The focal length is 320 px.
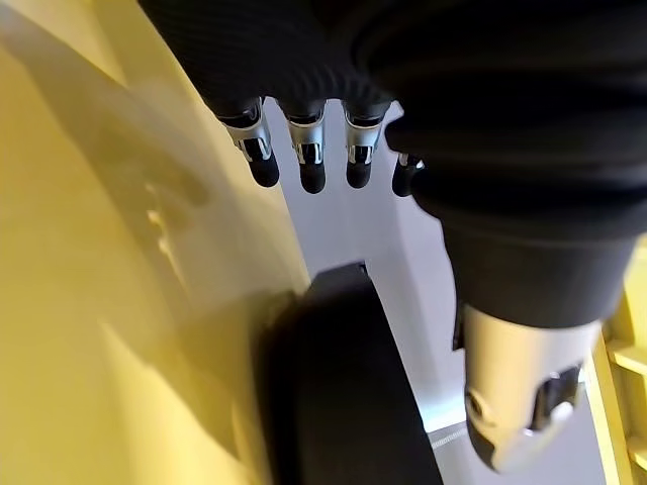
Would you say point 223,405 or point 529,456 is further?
point 223,405

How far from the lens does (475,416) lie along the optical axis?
0.08 m

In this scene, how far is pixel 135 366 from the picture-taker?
0.08 m

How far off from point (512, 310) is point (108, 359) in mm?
84

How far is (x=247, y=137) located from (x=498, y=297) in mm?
108

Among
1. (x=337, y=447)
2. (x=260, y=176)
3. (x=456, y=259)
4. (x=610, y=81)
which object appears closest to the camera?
(x=610, y=81)

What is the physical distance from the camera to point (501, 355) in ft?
0.22

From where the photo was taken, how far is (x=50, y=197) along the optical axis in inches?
2.68

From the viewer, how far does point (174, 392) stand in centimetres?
8.5

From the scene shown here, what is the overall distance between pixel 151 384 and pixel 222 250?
0.07 meters

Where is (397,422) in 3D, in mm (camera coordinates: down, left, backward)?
(57, -23, -110)

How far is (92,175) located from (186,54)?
39 mm

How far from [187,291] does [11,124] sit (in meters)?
0.06

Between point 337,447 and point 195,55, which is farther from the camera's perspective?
point 337,447

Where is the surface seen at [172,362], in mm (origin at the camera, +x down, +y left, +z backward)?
(28, 44, -88)

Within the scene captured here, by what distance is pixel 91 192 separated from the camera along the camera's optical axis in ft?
0.26

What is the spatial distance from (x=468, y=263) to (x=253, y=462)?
0.10m

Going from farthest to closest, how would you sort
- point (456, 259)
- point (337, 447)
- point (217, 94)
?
point (337, 447)
point (217, 94)
point (456, 259)

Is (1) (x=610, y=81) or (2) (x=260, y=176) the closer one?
(1) (x=610, y=81)

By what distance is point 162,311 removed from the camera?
0.296 ft

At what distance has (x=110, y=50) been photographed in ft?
0.34

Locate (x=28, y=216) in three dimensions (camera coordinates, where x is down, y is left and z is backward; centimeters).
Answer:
(-0.9, 6.0, -6.2)

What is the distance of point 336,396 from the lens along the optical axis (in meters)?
0.12
